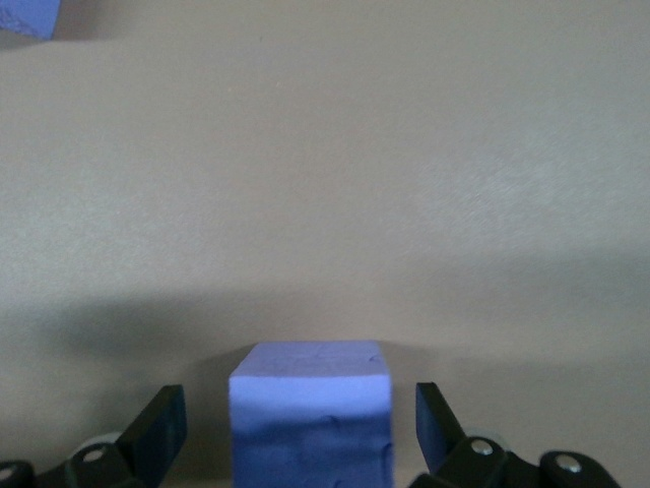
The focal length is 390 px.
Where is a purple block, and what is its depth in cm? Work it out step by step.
Position in the image: (310, 412)
Endpoints: (230, 414), (391, 414)
Span in the image = 391 - 230 = 161 px
True span ≈ 5.8 cm
Depth = focal length · true span / span in the image = 390 · 5.8 / 161 = 14.0 cm
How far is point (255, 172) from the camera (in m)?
0.204
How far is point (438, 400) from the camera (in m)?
0.133
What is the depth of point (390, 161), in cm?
20.1
